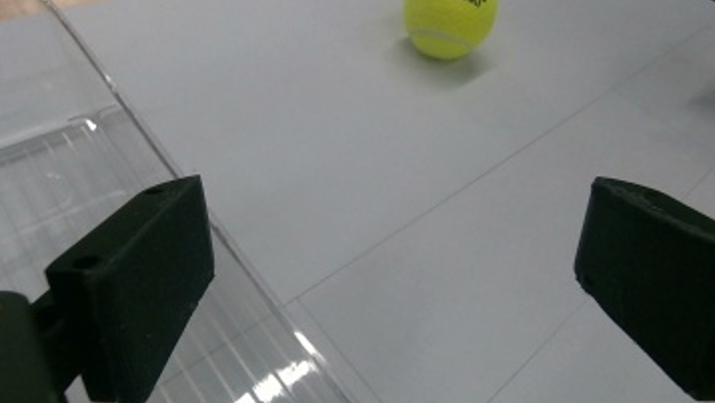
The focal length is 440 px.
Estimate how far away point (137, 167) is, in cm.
24.2
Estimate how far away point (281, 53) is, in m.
0.321
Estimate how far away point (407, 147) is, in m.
0.278
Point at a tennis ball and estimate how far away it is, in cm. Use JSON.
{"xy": [447, 21], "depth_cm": 29.4}
